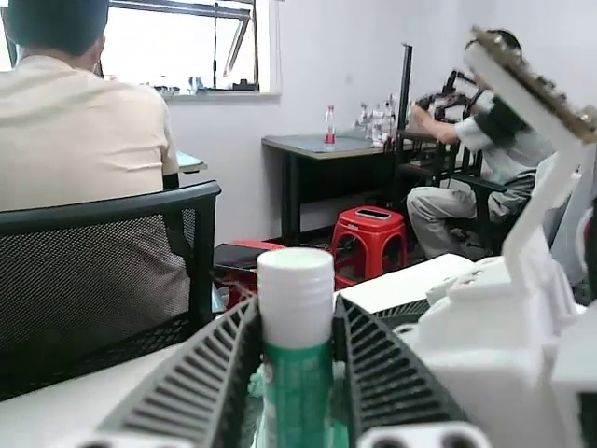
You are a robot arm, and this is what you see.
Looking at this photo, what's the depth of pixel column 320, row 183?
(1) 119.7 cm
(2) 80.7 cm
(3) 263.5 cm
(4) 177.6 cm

(3)

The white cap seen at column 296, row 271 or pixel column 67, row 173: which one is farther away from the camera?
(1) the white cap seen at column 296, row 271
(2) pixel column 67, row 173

(2)

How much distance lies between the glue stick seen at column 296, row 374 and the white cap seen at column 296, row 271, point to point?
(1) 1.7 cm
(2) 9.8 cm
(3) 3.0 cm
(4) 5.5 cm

(3)

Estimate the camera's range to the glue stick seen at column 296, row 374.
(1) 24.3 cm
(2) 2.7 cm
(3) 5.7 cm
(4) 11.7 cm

(4)

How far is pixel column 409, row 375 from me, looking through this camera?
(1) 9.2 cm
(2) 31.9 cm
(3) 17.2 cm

(1)

